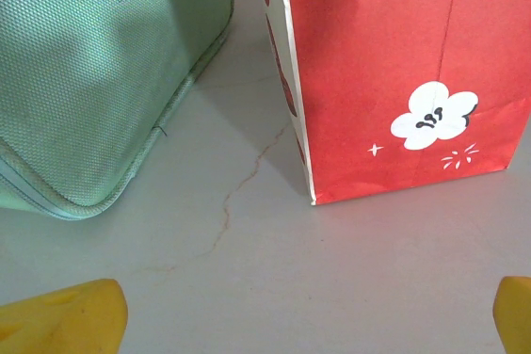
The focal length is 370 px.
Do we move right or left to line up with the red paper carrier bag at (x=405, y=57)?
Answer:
right
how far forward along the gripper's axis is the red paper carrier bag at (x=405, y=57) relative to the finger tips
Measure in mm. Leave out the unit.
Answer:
68
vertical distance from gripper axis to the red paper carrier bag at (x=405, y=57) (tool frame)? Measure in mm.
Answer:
up by 47
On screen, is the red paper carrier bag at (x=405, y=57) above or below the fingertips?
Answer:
above
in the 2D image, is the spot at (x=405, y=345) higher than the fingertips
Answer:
no
